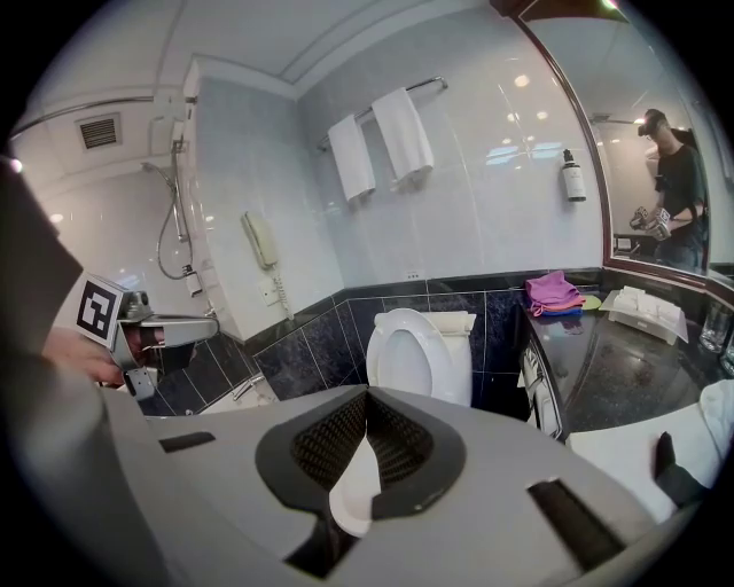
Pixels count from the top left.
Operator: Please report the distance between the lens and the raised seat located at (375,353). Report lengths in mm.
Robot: 699 millimeters.
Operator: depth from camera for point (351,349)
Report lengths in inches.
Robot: 39.4 inches.
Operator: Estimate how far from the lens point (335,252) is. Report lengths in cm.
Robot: 91.1 centimeters.
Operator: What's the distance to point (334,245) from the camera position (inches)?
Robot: 35.3 inches.
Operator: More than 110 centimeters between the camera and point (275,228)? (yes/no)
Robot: No.
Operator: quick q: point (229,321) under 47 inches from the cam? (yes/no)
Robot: Yes.
